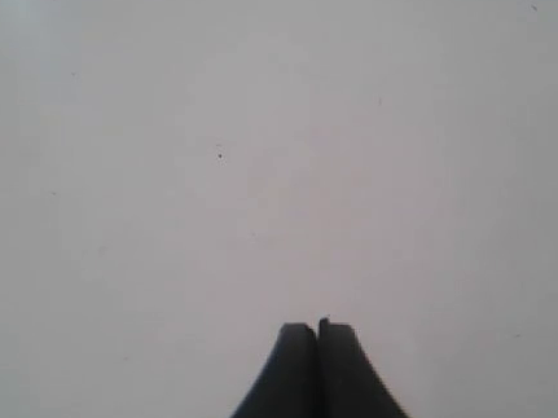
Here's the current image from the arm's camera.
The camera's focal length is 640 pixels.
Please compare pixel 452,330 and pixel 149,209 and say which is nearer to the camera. Pixel 452,330.
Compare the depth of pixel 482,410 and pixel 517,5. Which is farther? Pixel 517,5.
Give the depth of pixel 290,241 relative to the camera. Approx. 27.4 centimetres.
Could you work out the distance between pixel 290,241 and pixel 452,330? Approx. 7.7 centimetres.
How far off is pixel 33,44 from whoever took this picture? Approx. 40.4 centimetres.
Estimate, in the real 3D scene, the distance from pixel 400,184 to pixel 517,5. Approx. 16.6 centimetres.
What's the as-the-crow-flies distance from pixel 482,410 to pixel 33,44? Approx. 33.6 centimetres.
